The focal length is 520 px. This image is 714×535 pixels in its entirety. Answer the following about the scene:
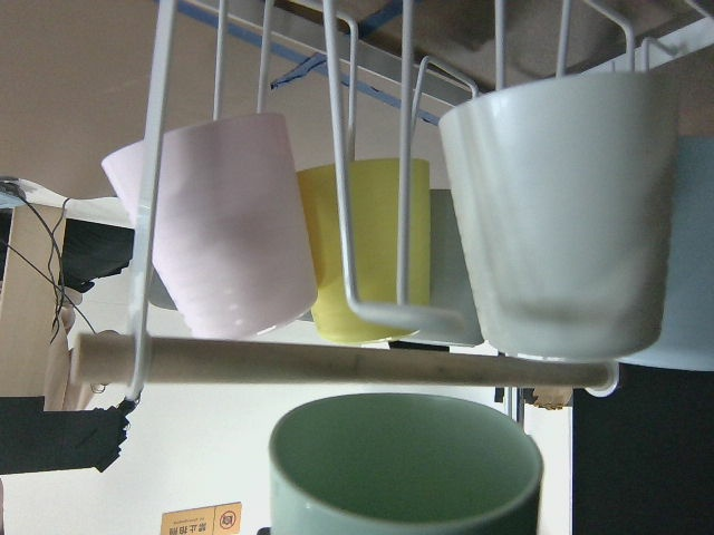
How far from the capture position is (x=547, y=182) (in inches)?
5.83

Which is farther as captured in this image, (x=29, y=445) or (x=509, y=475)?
(x=29, y=445)

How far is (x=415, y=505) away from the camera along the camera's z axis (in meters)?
0.161

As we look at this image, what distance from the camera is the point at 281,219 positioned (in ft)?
0.663

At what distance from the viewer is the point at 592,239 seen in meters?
0.148

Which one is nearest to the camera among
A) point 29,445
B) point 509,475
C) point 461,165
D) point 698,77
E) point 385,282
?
point 509,475

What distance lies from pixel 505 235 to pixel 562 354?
4.0 cm

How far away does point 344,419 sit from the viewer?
0.537ft

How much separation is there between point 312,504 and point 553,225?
99mm

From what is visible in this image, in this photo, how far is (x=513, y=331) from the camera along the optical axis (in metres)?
0.166

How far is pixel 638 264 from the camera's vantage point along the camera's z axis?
15.0 cm

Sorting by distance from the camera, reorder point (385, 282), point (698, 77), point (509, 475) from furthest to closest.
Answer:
point (698, 77), point (385, 282), point (509, 475)

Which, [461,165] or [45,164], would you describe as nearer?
[461,165]

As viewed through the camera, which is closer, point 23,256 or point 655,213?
point 655,213

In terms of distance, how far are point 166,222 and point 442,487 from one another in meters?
0.131

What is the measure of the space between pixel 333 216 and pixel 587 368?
140 mm

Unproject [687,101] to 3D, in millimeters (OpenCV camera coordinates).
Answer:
(207, -106, 324)

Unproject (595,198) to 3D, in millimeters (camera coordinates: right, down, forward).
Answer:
(67, -20, 146)

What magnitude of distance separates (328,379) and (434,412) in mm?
36

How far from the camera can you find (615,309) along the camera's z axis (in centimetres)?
15.1

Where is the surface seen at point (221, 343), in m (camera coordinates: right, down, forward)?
(-0.040, 0.022, 0.154)

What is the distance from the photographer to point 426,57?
0.265 m

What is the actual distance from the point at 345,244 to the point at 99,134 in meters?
0.360
